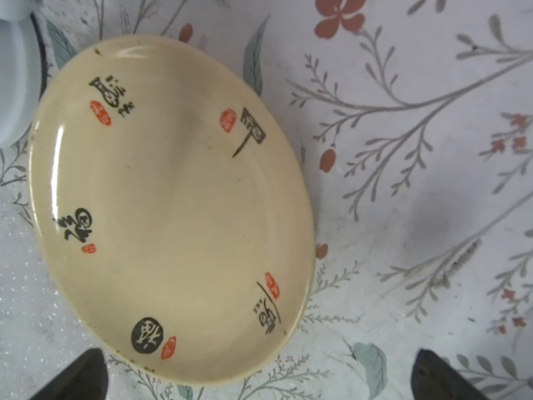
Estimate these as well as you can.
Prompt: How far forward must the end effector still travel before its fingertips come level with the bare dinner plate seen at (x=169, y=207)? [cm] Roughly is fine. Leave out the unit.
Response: 8

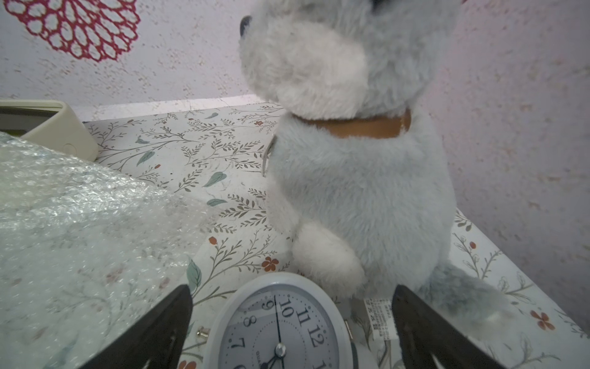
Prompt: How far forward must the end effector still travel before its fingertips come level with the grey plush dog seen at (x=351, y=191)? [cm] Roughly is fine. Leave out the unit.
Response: 4

